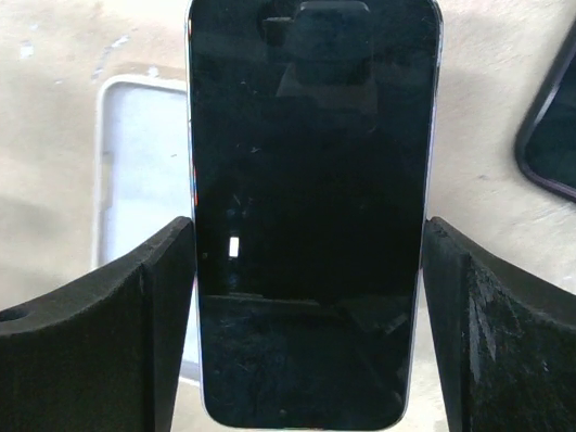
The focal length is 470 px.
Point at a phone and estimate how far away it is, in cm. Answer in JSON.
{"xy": [315, 52], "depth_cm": 13.0}
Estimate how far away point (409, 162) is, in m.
0.14
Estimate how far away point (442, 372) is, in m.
0.13
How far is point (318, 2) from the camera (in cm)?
12.7
